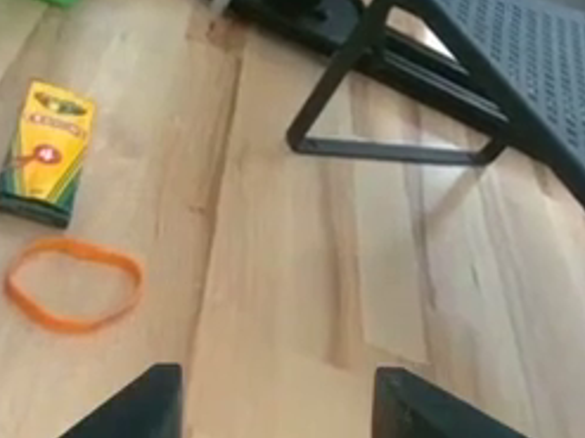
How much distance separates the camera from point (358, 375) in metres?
0.399

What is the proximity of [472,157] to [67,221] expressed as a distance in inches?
14.96

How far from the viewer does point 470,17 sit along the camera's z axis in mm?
433

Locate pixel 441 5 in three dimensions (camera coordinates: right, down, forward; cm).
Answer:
(7.8, -11.3, 42.5)

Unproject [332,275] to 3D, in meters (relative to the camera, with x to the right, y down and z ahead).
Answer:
(0.022, 0.033, 0.447)

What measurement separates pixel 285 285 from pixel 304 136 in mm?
133

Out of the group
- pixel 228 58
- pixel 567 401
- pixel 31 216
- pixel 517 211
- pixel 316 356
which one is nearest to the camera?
pixel 31 216

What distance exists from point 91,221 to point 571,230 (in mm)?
424

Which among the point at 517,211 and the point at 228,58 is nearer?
the point at 228,58

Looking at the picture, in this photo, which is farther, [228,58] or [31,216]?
[228,58]

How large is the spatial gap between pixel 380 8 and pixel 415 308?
6.96 inches

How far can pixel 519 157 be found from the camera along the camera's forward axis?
2.299 ft

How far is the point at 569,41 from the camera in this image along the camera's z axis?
0.497 meters

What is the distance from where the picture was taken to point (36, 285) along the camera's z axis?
1.094ft

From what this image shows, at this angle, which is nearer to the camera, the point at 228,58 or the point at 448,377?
the point at 448,377

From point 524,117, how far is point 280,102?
21.4 centimetres

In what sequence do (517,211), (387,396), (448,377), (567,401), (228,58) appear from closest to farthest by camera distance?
(387,396), (448,377), (567,401), (228,58), (517,211)

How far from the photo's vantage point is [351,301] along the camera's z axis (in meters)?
0.438

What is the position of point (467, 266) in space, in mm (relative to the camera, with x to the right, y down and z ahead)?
(116, 33, 529)

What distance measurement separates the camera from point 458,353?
1.491ft

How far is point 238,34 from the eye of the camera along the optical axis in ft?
1.974

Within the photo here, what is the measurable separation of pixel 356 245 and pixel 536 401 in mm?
140

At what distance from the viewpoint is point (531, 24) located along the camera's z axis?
0.483 meters
